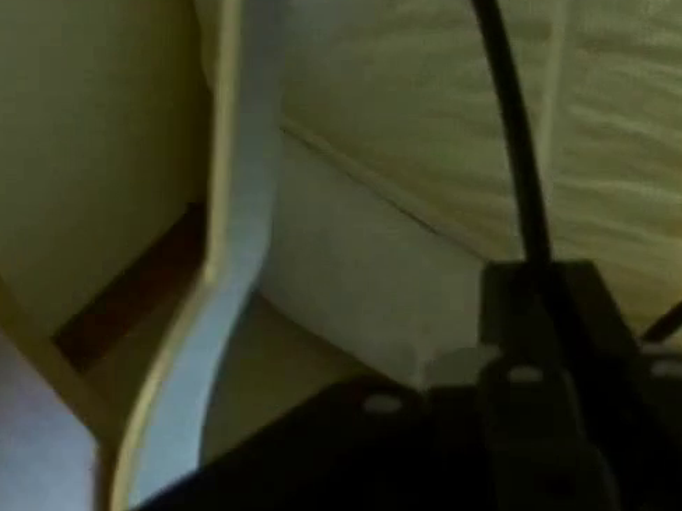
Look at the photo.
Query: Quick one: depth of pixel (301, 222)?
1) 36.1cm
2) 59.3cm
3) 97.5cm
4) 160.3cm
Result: 4) 160.3cm
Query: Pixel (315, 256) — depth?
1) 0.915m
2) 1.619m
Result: 2) 1.619m
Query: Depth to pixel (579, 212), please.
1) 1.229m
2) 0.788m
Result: 1) 1.229m
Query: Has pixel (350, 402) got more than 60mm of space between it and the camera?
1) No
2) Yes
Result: 2) Yes
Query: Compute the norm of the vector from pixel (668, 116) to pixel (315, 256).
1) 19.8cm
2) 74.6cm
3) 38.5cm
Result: 2) 74.6cm
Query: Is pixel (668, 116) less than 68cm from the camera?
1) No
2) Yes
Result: 1) No
